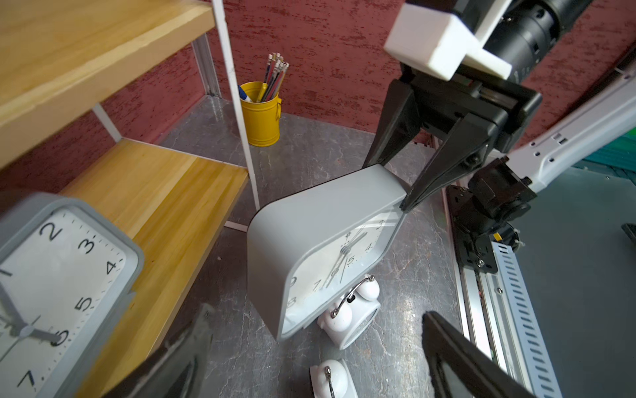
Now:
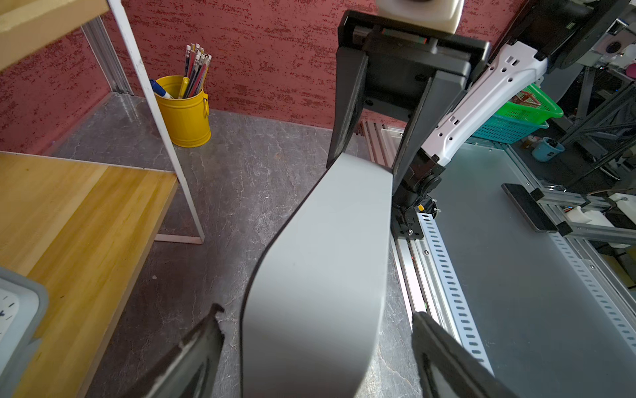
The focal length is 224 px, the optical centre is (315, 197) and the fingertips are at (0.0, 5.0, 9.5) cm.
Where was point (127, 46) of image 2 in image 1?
[224, 57]
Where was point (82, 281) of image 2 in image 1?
[168, 251]
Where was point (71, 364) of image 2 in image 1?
[152, 318]
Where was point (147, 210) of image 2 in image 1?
[221, 199]
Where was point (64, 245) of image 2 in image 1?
[159, 219]
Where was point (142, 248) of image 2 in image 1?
[214, 232]
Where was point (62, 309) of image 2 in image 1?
[151, 271]
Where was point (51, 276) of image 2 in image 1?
[148, 243]
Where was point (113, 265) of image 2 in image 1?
[190, 242]
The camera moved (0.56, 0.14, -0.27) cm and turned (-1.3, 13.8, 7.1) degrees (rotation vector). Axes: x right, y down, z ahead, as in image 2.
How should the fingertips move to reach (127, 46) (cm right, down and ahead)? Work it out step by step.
In image 1: (224, 57)
Lens distortion: small
With the camera's turn undone = (224, 57) rotated by (1.3, -13.8, -7.1) degrees = (129, 45)
Shift in x = 129 - 127 = 2 px, too small to triangulate
Depth by eye ≈ 17.5 cm
Right of the camera ≈ -14.8 cm
Down from the camera ≈ -11.1 cm
Offset = (right, down, depth) - fingertips = (-14.8, -11.1, 17.5) - (0.0, 5.0, 9.5) = (-14.8, -16.1, 8.0) cm
Between the fingers? no
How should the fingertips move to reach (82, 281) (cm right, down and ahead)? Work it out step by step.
In image 1: (168, 251)
Lens distortion: small
With the camera's turn undone = (168, 251) rotated by (1.3, -13.8, -7.1) degrees = (86, 282)
Shift in x = 86 - 82 = 4 px, too small to triangulate
Depth by eye ≈ 19.6 cm
Right of the camera ≈ -20.5 cm
Down from the camera ≈ 6.9 cm
Offset = (right, down, depth) - fingertips = (-20.5, 6.9, 19.6) - (0.0, 5.0, 9.5) = (-20.5, 1.9, 10.1) cm
Between the fingers? no
